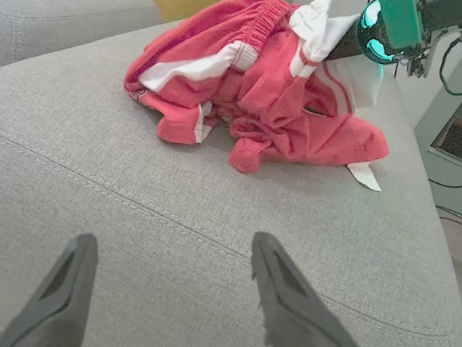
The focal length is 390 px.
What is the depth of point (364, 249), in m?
0.33
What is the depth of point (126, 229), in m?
0.32
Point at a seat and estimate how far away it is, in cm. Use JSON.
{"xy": [154, 241], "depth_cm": 31.9}
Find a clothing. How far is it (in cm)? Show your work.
Position in the image: (262, 94)
Edges: (128, 91), (382, 70)
Apparent size = sqrt((382 - 128)^2 + (91 - 70)^2) = 255 px
Actual size: about 23.5 cm
Depth = focal length * actual size / apparent size = 390 * 23.5 / 255 = 35.9 cm
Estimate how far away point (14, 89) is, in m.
0.40
